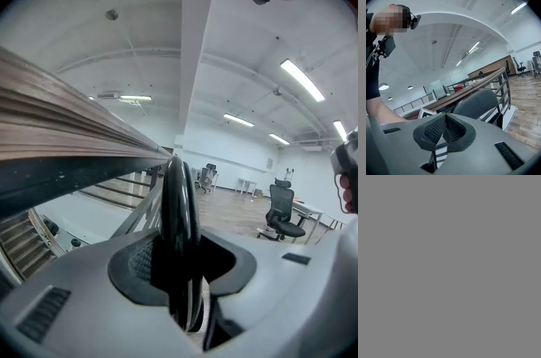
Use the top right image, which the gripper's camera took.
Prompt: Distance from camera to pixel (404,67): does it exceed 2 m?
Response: Yes

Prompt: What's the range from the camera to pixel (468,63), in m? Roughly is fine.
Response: Approximately 6.05 m

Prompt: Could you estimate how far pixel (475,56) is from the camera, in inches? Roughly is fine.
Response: Approximately 188 in

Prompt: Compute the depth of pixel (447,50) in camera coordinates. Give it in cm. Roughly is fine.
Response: Approximately 327 cm

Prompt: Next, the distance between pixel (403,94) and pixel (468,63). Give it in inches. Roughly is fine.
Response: Approximately 339 in

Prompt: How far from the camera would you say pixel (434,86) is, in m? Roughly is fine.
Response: Approximately 5.88 m

